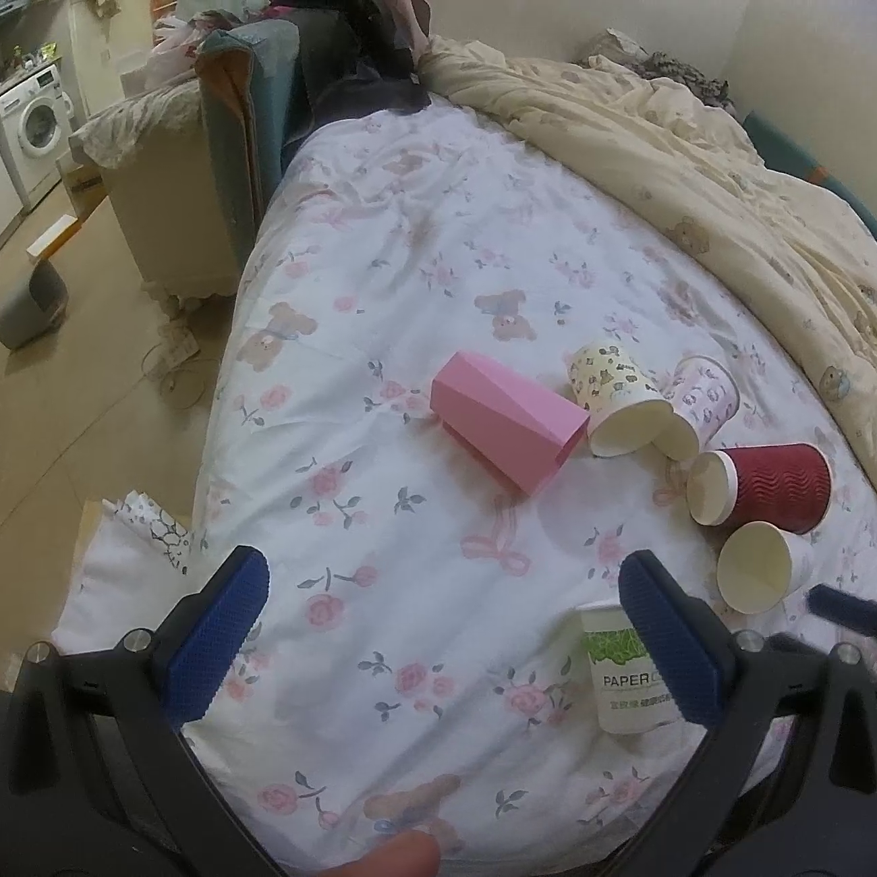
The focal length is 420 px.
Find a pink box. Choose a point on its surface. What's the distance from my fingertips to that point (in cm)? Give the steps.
Where the fingertips would meet: pixel (441, 542), depth ≈ 13.1 cm
Pink box: pixel (524, 428), depth ≈ 23.8 cm
Forward = object depth − fingertip depth = 23.8 − 13.1 = 10.7 cm
Right of the fingertips ≈ 4.8 cm
Down from the fingertips ≈ -3.8 cm
Distance = √(forward² + right² + down²) = √(10.7² + 4.8² + (-3.8)²) = 12.3 cm
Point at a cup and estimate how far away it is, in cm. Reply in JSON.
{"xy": [629, 412], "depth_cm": 26.3}
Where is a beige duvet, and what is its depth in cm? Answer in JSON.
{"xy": [614, 120], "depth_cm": 56.1}
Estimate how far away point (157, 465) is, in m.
0.710
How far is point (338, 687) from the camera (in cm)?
18.4
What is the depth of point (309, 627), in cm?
19.2
